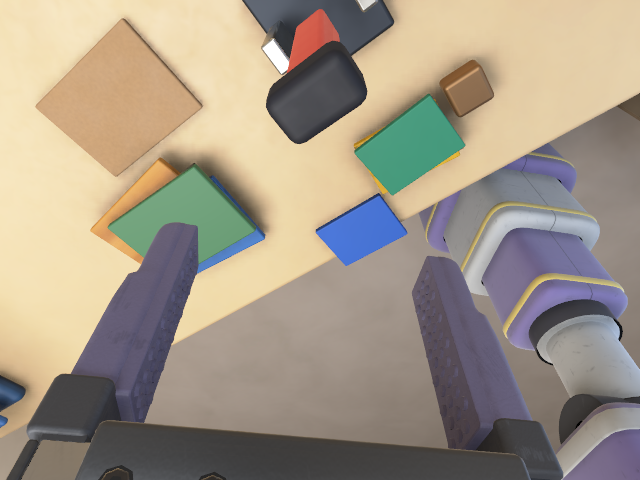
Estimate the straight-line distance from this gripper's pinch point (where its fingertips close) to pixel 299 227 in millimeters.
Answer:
547

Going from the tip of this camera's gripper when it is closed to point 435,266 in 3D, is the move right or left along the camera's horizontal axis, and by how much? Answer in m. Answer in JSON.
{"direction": "right", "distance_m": 0.037}

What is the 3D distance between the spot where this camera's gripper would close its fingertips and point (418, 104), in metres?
0.448

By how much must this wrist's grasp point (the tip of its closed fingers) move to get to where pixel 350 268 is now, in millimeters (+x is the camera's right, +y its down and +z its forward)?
(125, 108, 1548)

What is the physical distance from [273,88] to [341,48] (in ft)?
0.148

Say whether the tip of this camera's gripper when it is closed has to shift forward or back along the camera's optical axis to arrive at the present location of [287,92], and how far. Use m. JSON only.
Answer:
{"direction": "forward", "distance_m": 0.101}

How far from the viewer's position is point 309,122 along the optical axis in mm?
240

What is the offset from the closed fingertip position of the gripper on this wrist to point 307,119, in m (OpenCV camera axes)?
(-0.005, -0.076, 0.109)

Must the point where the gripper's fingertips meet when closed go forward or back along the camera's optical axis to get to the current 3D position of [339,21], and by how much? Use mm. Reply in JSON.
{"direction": "forward", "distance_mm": 350}

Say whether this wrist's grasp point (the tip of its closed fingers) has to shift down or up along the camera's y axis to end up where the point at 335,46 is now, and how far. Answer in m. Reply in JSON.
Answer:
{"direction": "up", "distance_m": 0.112}

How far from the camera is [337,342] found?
6.439 ft

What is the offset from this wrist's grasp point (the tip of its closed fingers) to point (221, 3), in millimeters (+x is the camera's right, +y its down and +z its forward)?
(-111, -279, 350)

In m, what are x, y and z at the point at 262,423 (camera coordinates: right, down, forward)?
(-0.332, 1.061, 2.411)

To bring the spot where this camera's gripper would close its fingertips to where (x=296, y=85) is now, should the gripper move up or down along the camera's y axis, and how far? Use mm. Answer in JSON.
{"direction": "up", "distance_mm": 91}

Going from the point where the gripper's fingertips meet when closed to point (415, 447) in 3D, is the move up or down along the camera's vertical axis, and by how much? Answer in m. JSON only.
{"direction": "down", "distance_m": 0.028}

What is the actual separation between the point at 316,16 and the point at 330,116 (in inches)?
6.14

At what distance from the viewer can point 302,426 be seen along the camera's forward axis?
243.1 centimetres

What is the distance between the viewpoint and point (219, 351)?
2004mm

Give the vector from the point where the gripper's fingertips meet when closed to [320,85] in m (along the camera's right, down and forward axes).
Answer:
(0.003, -0.091, 0.097)

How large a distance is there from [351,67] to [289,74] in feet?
0.128
